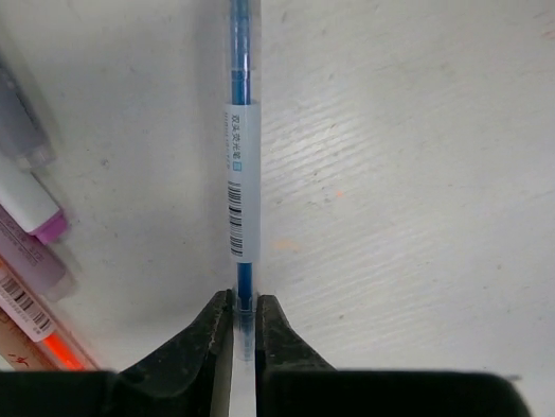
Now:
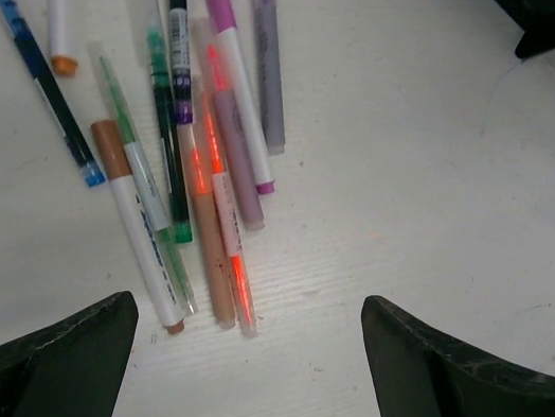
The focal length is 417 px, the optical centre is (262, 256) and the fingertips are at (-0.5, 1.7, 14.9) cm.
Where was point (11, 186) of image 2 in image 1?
out of view
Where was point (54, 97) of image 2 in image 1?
out of view
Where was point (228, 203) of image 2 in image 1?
out of view
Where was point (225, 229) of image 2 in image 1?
[4, 308]
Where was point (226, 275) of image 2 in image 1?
[39, 368]
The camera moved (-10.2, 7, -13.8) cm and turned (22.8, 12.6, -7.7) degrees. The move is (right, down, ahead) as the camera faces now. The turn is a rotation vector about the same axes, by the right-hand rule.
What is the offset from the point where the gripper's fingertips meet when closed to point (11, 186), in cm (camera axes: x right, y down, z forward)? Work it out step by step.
Same point in image 1: out of view, so can't triangulate
Depth: about 21.2 cm
Right of the camera = (x - centre x) * depth / focal length = (11 - 262) * 21.2 / 417 = -12.8 cm
Down from the camera = (y - centre y) * depth / focal length = (186 - 256) * 21.2 / 417 = -3.6 cm
Offset = (right, down, depth) - fingertips = (-12.8, -3.6, 21.2) - (-0.5, 1.7, 14.9) = (-12.3, -5.3, 6.3) cm
If I closed now, would that point be between the fingertips? no
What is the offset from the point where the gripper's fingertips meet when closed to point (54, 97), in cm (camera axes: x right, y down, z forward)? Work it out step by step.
Same point in image 1: out of view, so can't triangulate
Depth: about 20.8 cm
Right of the camera = (x - centre x) * depth / focal length = (54 - 262) * 20.8 / 417 = -10.4 cm
Down from the camera = (y - centre y) * depth / focal length = (97 - 256) * 20.8 / 417 = -7.9 cm
Offset = (right, down, depth) - fingertips = (-10.4, -7.9, 20.8) - (-0.5, 1.7, 14.9) = (-9.9, -9.6, 5.9) cm
If I closed now, would that point be between the fingertips? no
